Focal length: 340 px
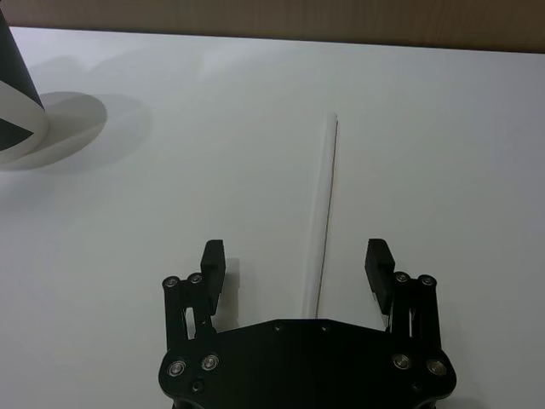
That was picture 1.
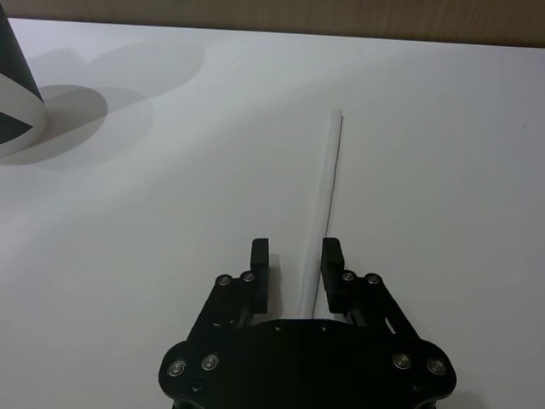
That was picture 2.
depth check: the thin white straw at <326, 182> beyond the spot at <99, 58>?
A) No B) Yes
A
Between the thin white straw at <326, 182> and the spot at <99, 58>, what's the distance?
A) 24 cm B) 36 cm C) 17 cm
A
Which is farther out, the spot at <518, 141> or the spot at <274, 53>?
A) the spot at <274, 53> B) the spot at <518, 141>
A
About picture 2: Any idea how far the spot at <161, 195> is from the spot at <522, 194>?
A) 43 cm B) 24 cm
B
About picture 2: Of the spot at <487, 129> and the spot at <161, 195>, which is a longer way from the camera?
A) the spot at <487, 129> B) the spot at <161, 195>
A
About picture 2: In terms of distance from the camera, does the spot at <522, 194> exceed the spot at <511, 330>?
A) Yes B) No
A
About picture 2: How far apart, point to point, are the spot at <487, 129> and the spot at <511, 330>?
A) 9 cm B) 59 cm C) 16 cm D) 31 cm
C
